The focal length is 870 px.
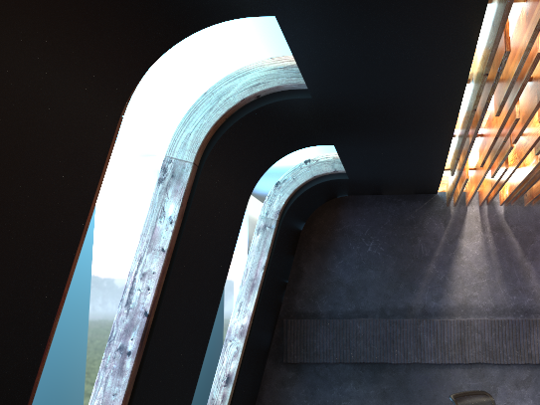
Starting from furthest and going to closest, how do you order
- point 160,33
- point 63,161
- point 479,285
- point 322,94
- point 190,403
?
point 479,285, point 190,403, point 322,94, point 160,33, point 63,161

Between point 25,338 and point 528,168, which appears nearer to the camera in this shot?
point 25,338

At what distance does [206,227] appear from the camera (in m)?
5.56

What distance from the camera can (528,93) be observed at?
195 inches

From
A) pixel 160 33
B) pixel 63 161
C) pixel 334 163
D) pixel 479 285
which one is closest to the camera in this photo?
pixel 63 161

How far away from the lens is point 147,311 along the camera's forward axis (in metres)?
4.93

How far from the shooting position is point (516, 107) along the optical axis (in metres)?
5.04

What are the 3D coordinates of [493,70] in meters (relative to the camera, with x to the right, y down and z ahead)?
(1.09, -0.64, 4.18)

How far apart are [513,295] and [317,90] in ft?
17.6

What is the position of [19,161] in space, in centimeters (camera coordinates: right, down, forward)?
(-82, -14, 290)

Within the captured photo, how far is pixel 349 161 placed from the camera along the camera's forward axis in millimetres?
7302

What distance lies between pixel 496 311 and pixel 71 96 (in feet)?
23.6

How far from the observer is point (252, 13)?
3558 mm

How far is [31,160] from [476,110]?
3.08 meters

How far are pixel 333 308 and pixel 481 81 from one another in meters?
5.81

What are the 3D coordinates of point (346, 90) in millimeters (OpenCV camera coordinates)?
(429, -626, 4851)

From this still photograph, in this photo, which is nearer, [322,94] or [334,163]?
[322,94]

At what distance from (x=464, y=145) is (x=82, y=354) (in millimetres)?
3180

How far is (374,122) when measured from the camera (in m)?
5.74

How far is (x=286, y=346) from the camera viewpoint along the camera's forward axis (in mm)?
9723

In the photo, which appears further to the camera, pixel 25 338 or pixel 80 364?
pixel 80 364

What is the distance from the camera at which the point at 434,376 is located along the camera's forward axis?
9.47 meters

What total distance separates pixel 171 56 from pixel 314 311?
4.43 m
